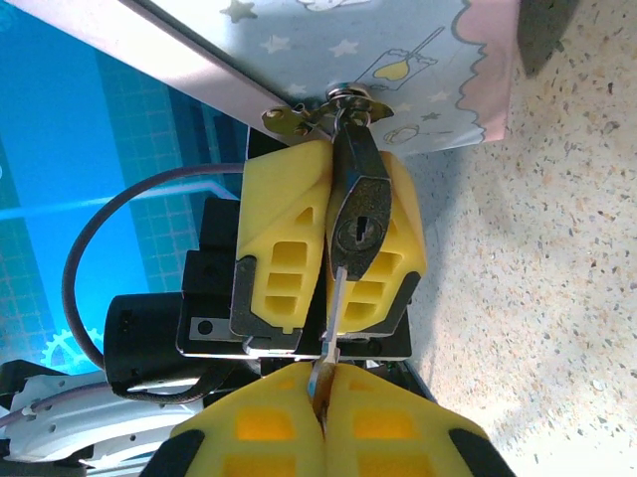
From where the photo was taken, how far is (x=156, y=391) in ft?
0.750

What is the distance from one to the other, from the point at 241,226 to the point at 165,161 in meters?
0.664

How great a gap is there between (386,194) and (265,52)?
4.4cm

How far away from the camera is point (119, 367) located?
0.208 metres

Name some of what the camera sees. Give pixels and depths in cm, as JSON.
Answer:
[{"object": "lilac tin", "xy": [398, 46], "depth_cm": 8.9}]

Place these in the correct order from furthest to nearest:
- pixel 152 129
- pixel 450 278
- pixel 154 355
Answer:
1. pixel 152 129
2. pixel 450 278
3. pixel 154 355

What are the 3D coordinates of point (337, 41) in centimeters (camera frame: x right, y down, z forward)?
(0.4, -4.6, 8.8)

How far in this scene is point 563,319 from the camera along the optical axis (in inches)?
6.32

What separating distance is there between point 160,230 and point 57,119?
26.0 centimetres

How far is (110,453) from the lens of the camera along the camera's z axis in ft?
1.153

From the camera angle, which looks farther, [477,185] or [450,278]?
[450,278]

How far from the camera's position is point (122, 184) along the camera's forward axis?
0.710 metres

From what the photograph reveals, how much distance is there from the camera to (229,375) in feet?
0.797

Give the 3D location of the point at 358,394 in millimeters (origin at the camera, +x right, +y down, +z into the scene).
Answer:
(8, 29, 75)

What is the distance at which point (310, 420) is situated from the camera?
6.6 cm

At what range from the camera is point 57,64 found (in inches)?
26.25

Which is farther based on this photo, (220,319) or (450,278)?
(450,278)

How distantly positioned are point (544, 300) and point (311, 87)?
0.139 metres
